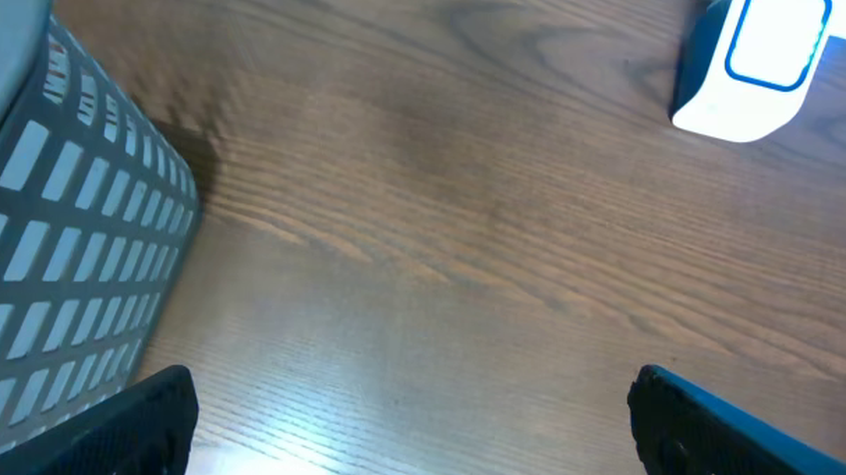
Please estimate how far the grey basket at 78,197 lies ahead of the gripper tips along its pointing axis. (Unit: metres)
About 0.121 m.
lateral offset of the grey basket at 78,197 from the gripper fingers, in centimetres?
15.1 cm left.
